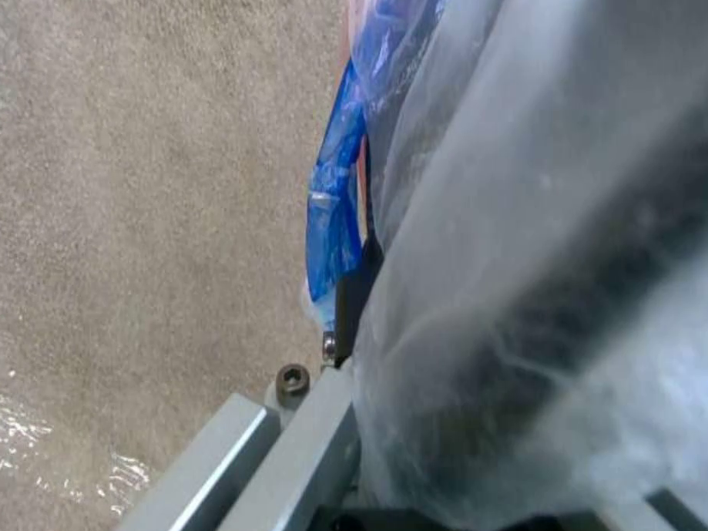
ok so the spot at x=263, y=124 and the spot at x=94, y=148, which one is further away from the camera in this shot The spot at x=263, y=124.
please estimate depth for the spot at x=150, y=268 Roughly 13.0 in.
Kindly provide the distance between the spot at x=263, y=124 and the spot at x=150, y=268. Roughly 5.7 in.
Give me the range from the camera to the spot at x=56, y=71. Roughly 11.5 in.
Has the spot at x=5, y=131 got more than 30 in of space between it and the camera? No.
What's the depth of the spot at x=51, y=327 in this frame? Roughly 11.9 in.
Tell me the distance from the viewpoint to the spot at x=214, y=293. Roughly 14.0 in.
